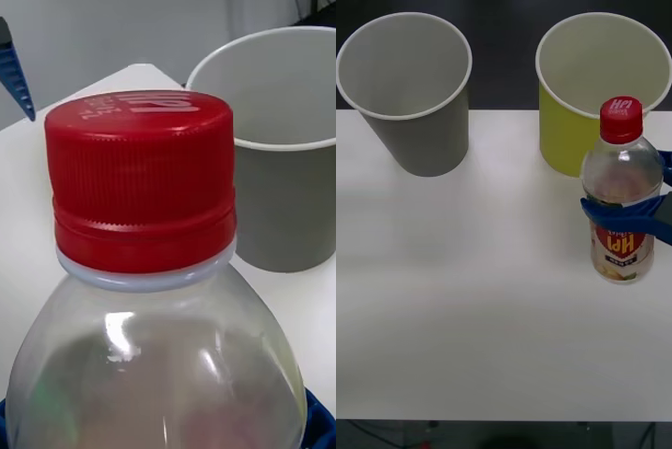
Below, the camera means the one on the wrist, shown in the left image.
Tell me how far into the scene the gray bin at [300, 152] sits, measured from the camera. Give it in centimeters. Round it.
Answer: 37
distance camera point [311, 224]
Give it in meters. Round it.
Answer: 0.47
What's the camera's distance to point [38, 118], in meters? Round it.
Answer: 0.90
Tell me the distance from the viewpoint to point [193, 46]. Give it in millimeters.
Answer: 2125
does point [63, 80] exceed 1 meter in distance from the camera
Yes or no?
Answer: yes
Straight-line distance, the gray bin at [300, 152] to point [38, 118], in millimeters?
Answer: 673
